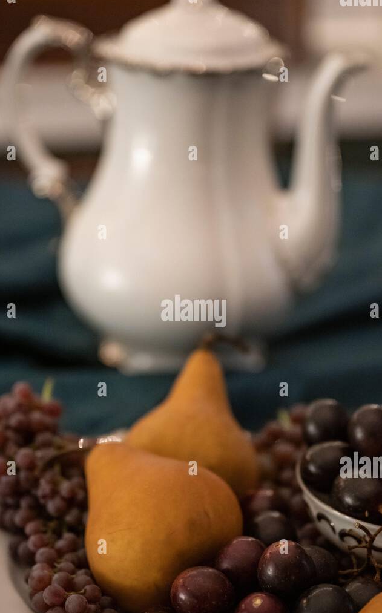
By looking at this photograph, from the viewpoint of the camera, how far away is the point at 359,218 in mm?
951

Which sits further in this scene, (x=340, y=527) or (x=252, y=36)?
(x=252, y=36)

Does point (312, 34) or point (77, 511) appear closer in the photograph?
point (77, 511)

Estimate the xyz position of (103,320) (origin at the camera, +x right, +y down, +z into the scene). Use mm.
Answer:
(-65, 10, 672)

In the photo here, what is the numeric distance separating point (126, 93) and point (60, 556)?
37cm

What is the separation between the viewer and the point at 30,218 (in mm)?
895

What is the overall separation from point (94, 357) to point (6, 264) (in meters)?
0.14

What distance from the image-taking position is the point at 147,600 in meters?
0.37

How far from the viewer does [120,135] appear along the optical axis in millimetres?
681

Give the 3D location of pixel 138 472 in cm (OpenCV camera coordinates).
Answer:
(-2, 7, 39)

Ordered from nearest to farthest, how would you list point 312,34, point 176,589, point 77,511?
point 176,589
point 77,511
point 312,34

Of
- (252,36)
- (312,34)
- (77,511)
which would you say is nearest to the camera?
(77,511)

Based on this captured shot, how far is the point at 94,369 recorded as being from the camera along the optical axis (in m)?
0.69

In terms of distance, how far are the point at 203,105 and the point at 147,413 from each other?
22 centimetres

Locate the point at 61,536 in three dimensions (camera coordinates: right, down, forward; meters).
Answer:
(-0.06, 0.11, 0.42)

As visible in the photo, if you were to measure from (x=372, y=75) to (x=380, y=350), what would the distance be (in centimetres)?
209

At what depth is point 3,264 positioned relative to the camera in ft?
2.59

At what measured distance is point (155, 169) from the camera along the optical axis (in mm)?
661

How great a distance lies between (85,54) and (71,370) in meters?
0.24

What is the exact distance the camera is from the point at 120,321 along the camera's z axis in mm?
661

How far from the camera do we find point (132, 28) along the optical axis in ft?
2.18

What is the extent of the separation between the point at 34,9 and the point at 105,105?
0.77 meters
